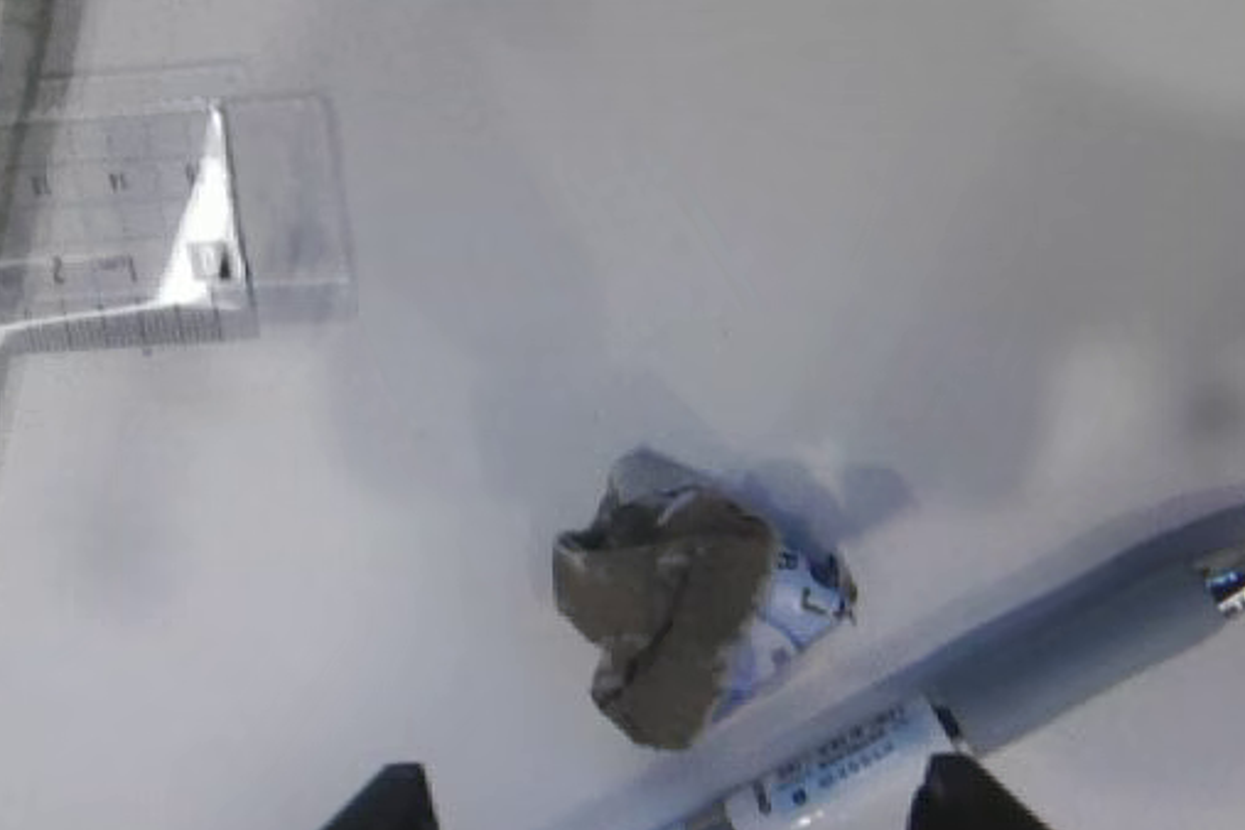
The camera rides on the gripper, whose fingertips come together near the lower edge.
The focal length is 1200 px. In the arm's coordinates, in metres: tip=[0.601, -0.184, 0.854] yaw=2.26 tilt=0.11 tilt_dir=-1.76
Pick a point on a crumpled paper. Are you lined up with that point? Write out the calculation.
Crumpled paper: pixel (678, 610)
Where the gripper would land: (679, 648)
Gap right in the image ~ 0.000 m
Gap up in the image ~ 0.005 m
Image right, in the arm's axes = (cos(yaw), sin(yaw)) = (cos(2.26), sin(2.26)) = (-0.636, 0.772)
Image up, in the arm's axes = (-sin(yaw), cos(yaw)) = (-0.772, -0.636)
Move = gap right * image right + gap up * image up = 0.000 * (-0.636, 0.772) + 0.005 * (-0.772, -0.636) = (-0.004, -0.003) m
Target = tip + move = (0.601, -0.184) + (-0.004, -0.003) = (0.597, -0.187) m
Distance to move = sqrt((-0.004)**2 + (-0.003)**2) = 0.005 m
Lined up (within 0.02 m)? 0.005 < 0.02, so yes
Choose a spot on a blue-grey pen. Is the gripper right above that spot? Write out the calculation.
Blue-grey pen: pixel (872, 752)
Where the gripper would land: (679, 648)
Gap right in the image ~ 0.027 m
Gap up in the image ~ -0.021 m
Image right, in the arm's axes = (cos(yaw), sin(yaw)) = (cos(2.26), sin(2.26)) = (-0.636, 0.772)
Image up, in the arm's axes = (-sin(yaw), cos(yaw)) = (-0.772, -0.636)
Move = gap right * image right + gap up * image up = 0.027 * (-0.636, 0.772) + (-0.021) * (-0.772, -0.636) = (-0.001, 0.034) m
Target = tip + move = (0.601, -0.184) + (-0.001, 0.034) = (0.600, -0.150) m
Distance to move = sqrt((-0.001)**2 + 0.034**2) = 0.034 m
Lined up (within 0.02 m)? 0.034 >= 0.02, so no
